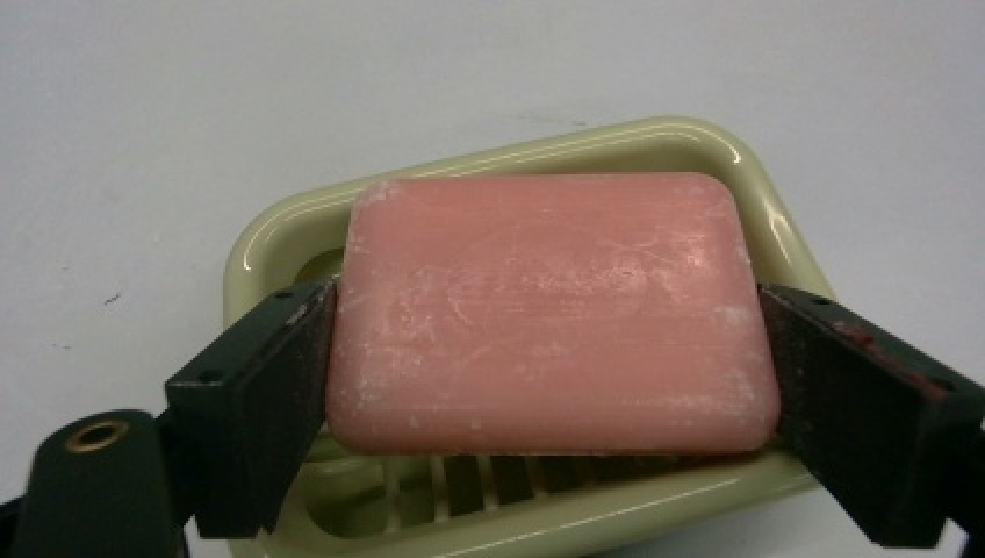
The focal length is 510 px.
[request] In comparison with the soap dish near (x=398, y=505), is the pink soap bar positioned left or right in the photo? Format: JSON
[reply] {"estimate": "right"}
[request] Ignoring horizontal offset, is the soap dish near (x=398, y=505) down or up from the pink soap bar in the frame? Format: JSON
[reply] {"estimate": "down"}
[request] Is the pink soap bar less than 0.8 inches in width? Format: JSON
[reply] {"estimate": false}
